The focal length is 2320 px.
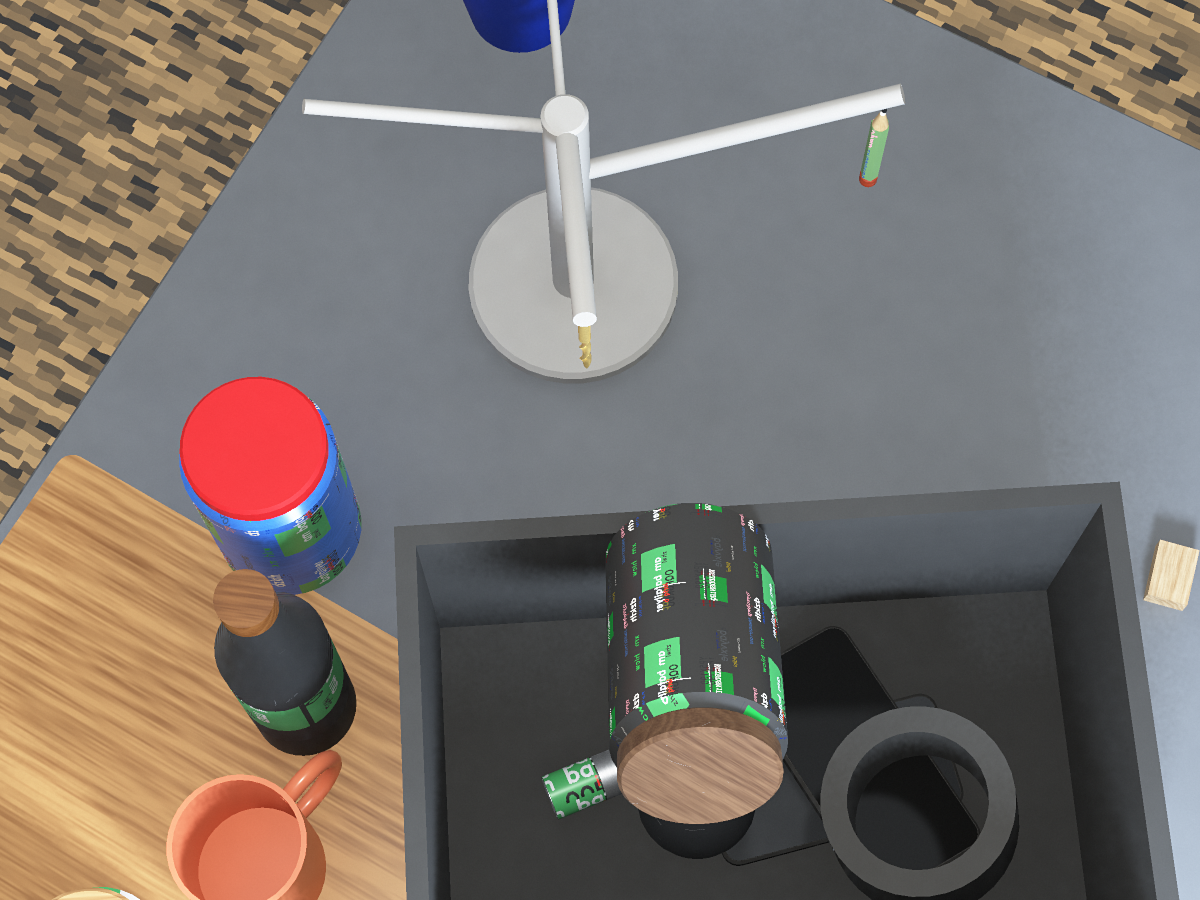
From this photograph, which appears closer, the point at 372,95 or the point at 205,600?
the point at 205,600

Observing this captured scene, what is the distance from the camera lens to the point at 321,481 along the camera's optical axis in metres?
1.253

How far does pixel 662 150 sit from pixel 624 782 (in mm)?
355

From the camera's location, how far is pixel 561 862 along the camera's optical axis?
4.326ft

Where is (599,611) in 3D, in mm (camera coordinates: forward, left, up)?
(1352, 0, -94)

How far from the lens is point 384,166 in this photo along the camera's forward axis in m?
1.467

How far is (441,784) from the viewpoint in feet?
4.241

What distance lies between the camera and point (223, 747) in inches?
52.97

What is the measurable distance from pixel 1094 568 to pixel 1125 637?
60 mm

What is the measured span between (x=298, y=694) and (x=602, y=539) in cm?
17.9

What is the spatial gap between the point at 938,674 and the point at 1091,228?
306mm

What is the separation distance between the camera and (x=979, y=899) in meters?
1.309

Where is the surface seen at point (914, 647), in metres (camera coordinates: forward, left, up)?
(1.358, -0.184, -0.115)

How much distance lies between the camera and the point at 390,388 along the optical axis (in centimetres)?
141.8

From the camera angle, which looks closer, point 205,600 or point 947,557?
point 947,557

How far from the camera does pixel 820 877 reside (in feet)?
4.312

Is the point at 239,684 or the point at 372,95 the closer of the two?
the point at 239,684
